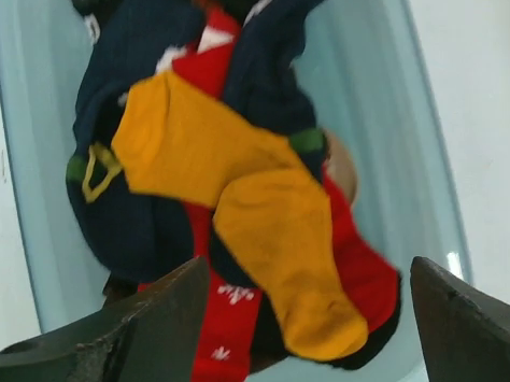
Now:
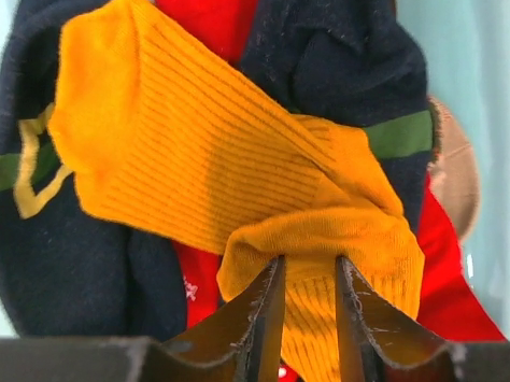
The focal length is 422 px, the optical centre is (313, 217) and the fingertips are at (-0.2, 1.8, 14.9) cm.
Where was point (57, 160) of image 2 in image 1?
[105, 169]
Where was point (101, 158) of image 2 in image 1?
[146, 157]
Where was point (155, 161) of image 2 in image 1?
[177, 156]
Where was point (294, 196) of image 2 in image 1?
[253, 168]
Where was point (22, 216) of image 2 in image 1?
[86, 202]
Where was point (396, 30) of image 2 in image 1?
[295, 86]
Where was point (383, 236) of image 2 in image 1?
[302, 190]
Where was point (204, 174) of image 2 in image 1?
[204, 161]
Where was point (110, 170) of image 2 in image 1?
[149, 164]
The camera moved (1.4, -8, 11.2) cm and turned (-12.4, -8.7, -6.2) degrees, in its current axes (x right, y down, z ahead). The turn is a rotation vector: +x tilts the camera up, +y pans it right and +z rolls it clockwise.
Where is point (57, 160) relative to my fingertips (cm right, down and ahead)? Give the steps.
Same point in image 1: (105, 169)
Lens distortion: small
With the camera's turn undone = (105, 169) rotated by (12.4, 8.7, 6.2) degrees = (182, 59)
Shift in x = 182 − 57 = 125 px
Pixels from centre = 182 − 313 = -131 px
Depth = (focal length × move right − pixels from centre × move ahead) ÷ shift = (422 × 1.4 − (-131) × 11.2) ÷ 125 = (590.8 − (-1467.2)) ÷ 125 = 2058 ÷ 125 = 16.5 cm
Right of the camera = (x − centre x) × depth ÷ focal length = (57 − 313) × 16.5 ÷ 422 = -10.0 cm
Down from the camera = (y − centre y) × depth ÷ focal length = (160 − 217) × 16.5 ÷ 422 = -2.2 cm
From the fingertips = (right, down, depth) − fingertips = (-10.0, -2.2, 16.5) − (-0.2, 1.8, 14.9) = (-9.8, -4.0, 1.6) cm
Between the fingers? no
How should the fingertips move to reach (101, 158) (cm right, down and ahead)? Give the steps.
Same point in image 1: (146, 157)
Lens distortion: small
With the camera's turn undone = (146, 157) rotated by (12.4, 8.7, 6.2) degrees = (221, 50)
Shift in x = 221 − 101 = 120 px
Pixels from centre = 221 − 313 = -92 px
Depth = (focal length × move right − pixels from centre × move ahead) ÷ shift = (422 × 1.4 − (-92) × 11.2) ÷ 120 = (590.8 − (-1030.4)) ÷ 120 = 1621.2 ÷ 120 = 13.5 cm
Right of the camera = (x − centre x) × depth ÷ focal length = (101 − 313) × 13.5 ÷ 422 = -6.8 cm
Down from the camera = (y − centre y) × depth ÷ focal length = (158 − 217) × 13.5 ÷ 422 = -1.9 cm
From the fingertips = (right, down, depth) − fingertips = (-6.8, -1.9, 13.5) − (-0.2, 1.8, 14.9) = (-6.6, -3.7, -1.4) cm
Between the fingers? no
